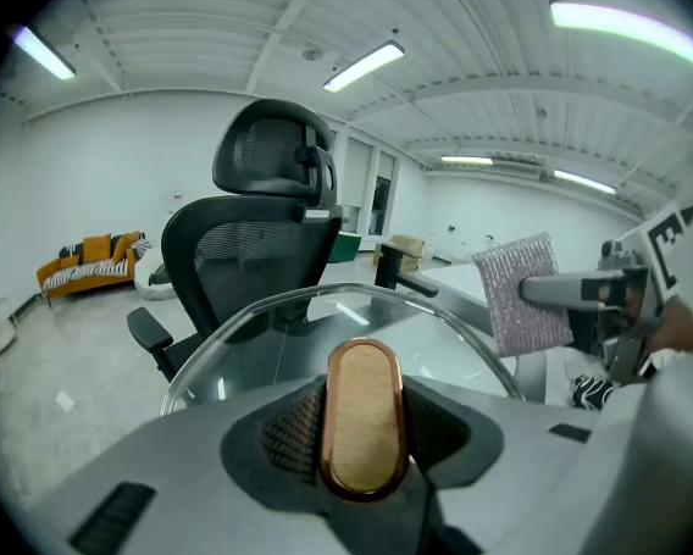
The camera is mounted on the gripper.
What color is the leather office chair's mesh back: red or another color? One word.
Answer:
Black
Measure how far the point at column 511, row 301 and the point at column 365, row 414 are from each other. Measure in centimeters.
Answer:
Looks like 18.2 centimetres.
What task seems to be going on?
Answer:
Someone seems to be handling a piece of bubble wrap with a gripper.
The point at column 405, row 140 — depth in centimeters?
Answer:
It's about 355.1 centimetres away.
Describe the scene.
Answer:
A wide-angle view shows a bright white room with a black mesh office chair near the camera and an orange sofa by the far wall. On the right, a gripper-like device holds a piece of bubble wrap. A grey device with a clear rim and a copper-edged oval part fills the foreground.
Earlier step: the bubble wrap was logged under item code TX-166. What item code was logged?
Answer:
The logged item code was TX-166.
